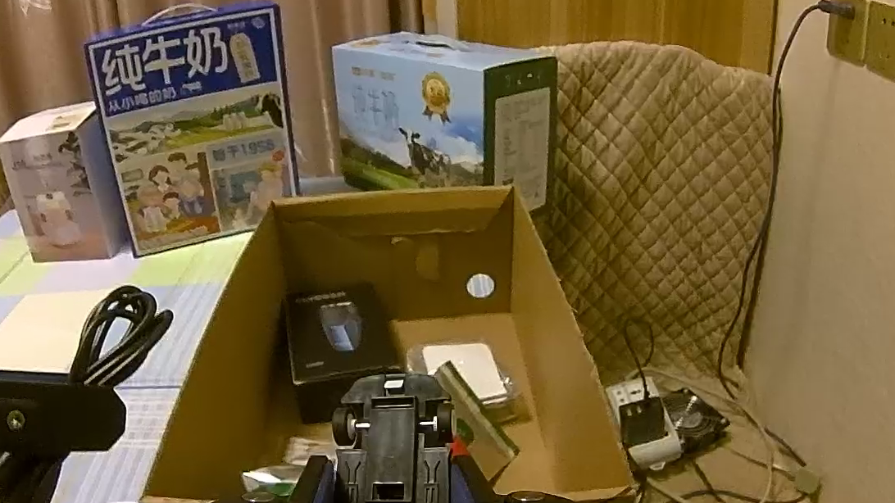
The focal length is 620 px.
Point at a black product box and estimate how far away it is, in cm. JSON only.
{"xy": [338, 335], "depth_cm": 48.1}
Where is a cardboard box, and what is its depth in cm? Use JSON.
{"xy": [433, 110], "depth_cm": 65.3}
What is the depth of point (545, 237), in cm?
80.6
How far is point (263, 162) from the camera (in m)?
0.711
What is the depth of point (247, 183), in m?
0.718
